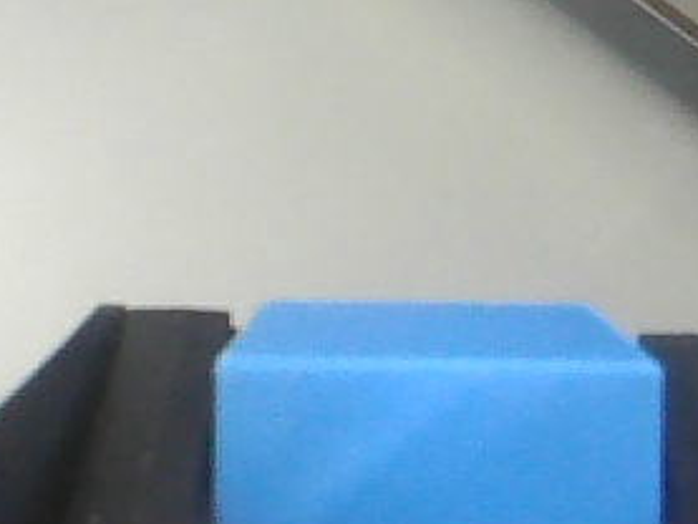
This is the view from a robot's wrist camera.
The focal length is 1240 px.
Give me the depth of the spot at (117,54). (in m) Return JSON.
Answer:
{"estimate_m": 1.34}
Range to the spot at (318,230) in m? Return JSON.
Answer:
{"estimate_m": 1.25}
Farther one, the spot at (291,248) or the spot at (114,404)? Return JSON.
Answer:
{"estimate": "spot at (291,248)"}
What's the range from the camera to the spot at (89,454) in m? Return JSON.
Answer:
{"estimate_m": 0.10}
